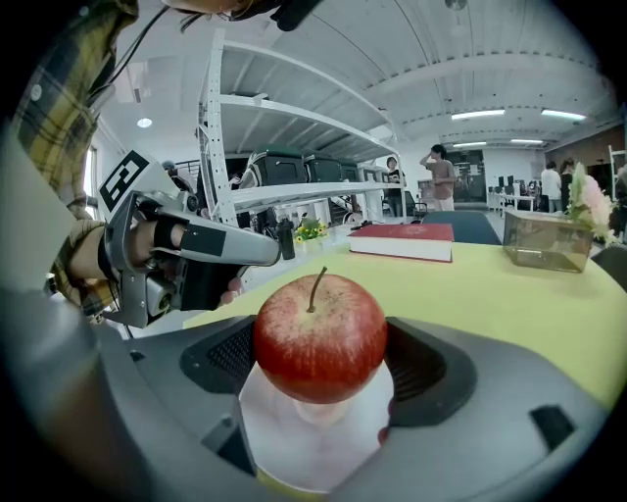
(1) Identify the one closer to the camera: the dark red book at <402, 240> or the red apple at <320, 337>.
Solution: the red apple
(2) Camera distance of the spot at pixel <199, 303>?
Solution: 6 inches
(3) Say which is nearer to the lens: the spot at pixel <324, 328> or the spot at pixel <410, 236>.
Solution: the spot at pixel <324, 328>
